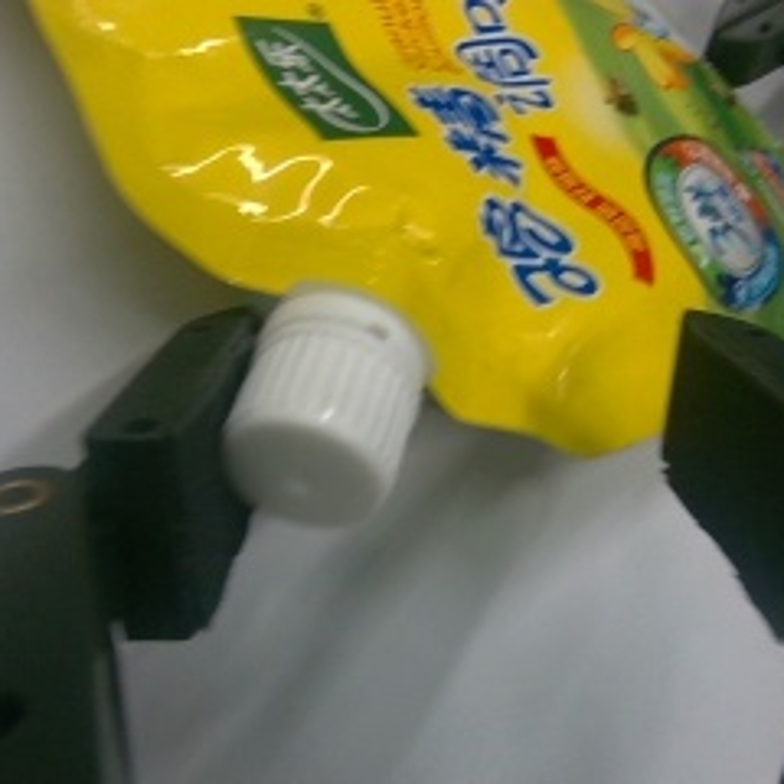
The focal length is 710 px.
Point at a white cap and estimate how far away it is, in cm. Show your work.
Pixel: (325, 409)
Edges: (287, 517), (364, 298)
Apparent size = √((364 − 287)² + (517 − 298)²) = 232 px
Physical size ≈ 2.7 cm
Distance from the camera = focal length × physical size / apparent size = 710 × 2.7 / 232 = 8.3 cm
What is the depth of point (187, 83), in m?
0.099
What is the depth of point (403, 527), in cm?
10.9
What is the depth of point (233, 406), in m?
0.079
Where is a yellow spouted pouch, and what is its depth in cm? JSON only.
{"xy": [488, 161], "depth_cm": 13.0}
